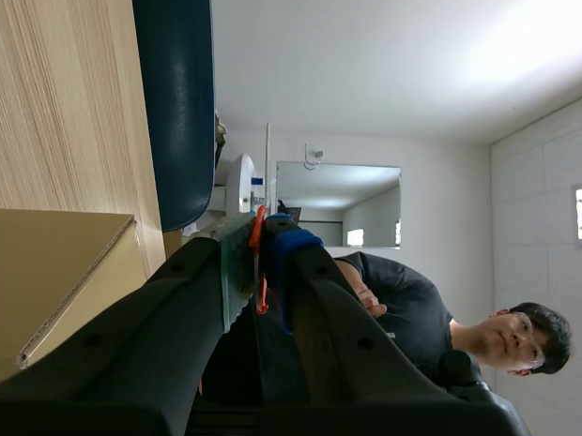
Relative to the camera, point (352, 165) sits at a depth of 105.4 in.
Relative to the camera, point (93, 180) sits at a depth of 14.2 in.
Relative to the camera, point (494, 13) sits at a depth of 52.9 in.
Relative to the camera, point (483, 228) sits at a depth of 102.5 in.
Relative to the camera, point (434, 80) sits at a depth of 72.6 in.
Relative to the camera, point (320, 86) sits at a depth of 79.1 in.
